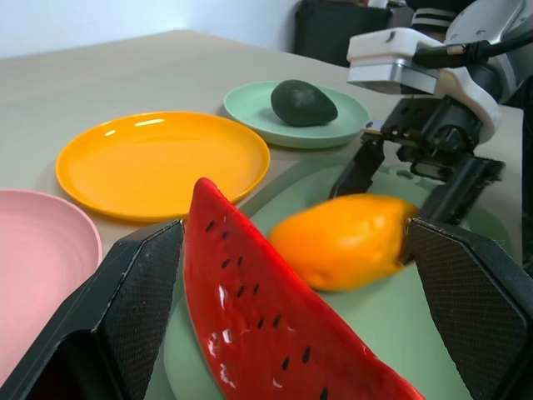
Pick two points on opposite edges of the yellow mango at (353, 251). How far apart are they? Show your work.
Physical size ≈ 5.8 cm
Edge pixels: (333, 199), (366, 283)
Size in pixels = √((366 − 333)² + (283 − 199)²) = 90 px
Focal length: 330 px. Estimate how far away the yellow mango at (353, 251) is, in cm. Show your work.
Distance = focal length × physical size / size in pixels = 330 × 5.8 / 90 = 21.3 cm
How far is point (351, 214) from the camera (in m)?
0.207
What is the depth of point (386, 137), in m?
0.242
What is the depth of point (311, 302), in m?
0.121
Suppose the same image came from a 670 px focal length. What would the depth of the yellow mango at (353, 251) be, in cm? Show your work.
Distance = focal length × physical size / size in pixels = 670 × 5.8 / 90 = 43.2 cm
